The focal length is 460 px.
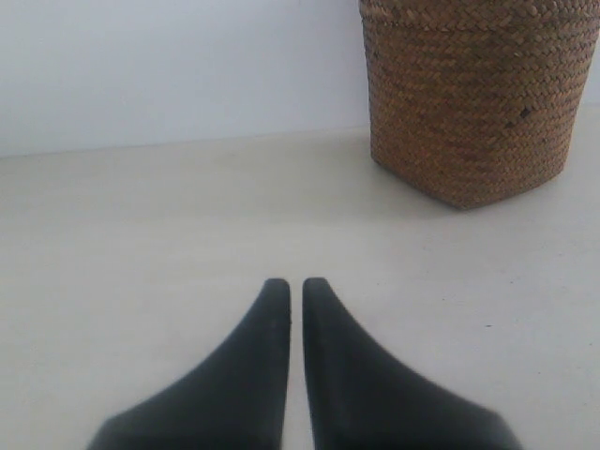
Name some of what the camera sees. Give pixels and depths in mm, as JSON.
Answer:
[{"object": "wicker basket", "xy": [473, 104], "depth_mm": 424}]

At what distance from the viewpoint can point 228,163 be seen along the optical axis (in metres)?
0.626

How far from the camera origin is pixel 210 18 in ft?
1.956

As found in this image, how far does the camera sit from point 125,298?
1.342ft

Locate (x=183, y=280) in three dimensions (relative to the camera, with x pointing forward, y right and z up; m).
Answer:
(0.425, -0.105, -0.070)

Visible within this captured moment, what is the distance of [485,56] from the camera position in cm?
39.7

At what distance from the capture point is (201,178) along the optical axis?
1.953 feet

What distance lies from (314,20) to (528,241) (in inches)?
14.76

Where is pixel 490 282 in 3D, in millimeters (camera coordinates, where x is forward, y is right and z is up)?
(392, 162, -66)

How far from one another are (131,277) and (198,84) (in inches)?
12.41

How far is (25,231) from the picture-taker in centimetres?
51.8

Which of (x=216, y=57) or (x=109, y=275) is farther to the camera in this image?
(x=216, y=57)

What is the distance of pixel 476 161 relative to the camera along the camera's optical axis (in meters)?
0.453

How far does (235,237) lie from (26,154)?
1.378 feet

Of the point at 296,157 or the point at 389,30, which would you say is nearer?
the point at 389,30

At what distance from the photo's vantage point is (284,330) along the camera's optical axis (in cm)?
8.5

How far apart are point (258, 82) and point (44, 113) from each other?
30.7 cm

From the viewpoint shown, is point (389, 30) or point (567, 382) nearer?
point (567, 382)
